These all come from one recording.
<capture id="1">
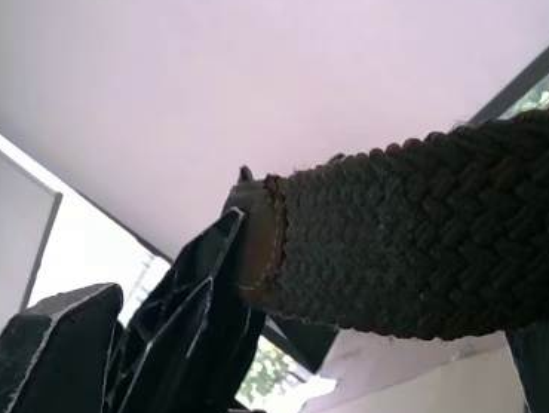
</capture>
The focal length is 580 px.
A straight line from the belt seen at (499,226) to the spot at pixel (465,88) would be 37.0 inches long.
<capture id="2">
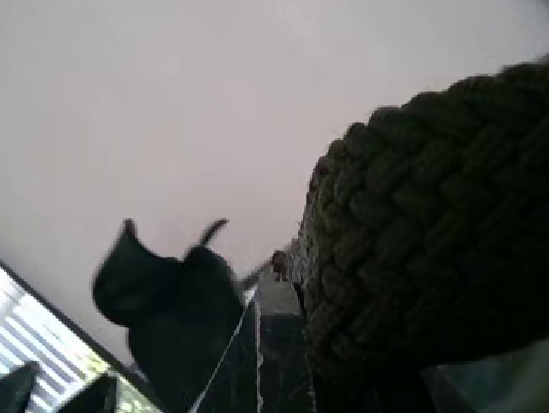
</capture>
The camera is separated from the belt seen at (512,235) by 2.4 inches.
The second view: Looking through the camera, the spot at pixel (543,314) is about 2.6 inches away.
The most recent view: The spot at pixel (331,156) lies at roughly 3.0 inches from the camera.
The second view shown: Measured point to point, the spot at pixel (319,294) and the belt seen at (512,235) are 0.9 inches apart.
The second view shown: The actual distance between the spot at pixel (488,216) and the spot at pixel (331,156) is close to 0.9 inches.
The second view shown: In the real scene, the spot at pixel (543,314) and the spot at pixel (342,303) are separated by 0.9 inches, point to point.
